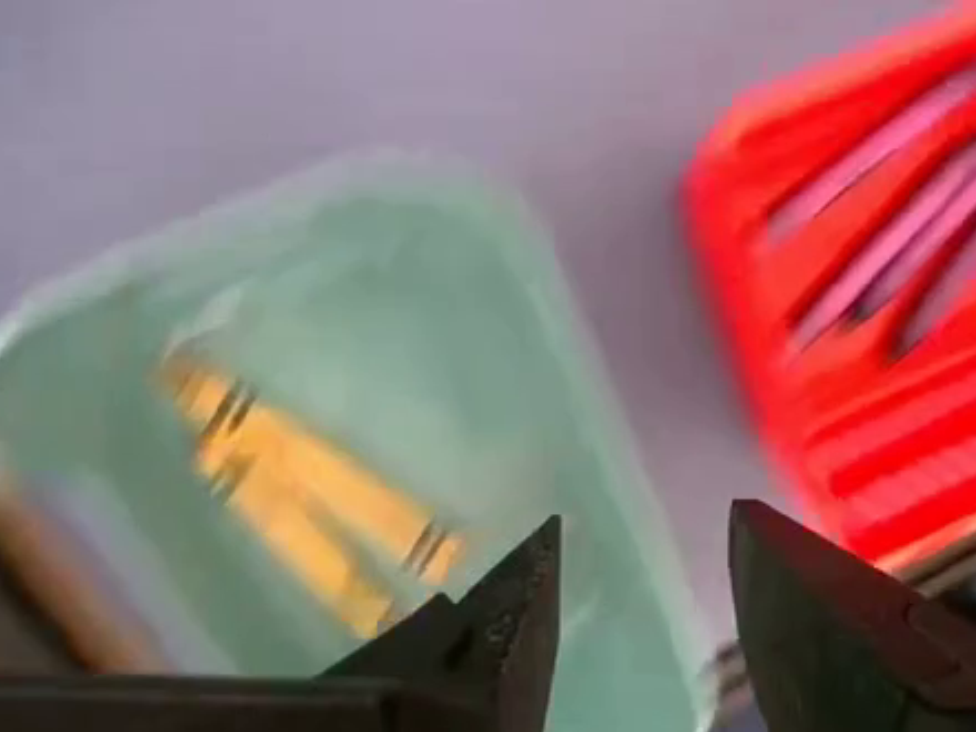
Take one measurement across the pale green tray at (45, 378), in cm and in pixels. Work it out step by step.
Actual size ≈ 13.8 cm
Edge pixels: (145, 617), (626, 422)
Size in pixels = sqrt((626 - 145)^2 + (617 - 422)^2) = 519 px
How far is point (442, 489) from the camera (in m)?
0.197
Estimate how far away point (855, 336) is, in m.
0.215
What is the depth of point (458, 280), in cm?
18.8
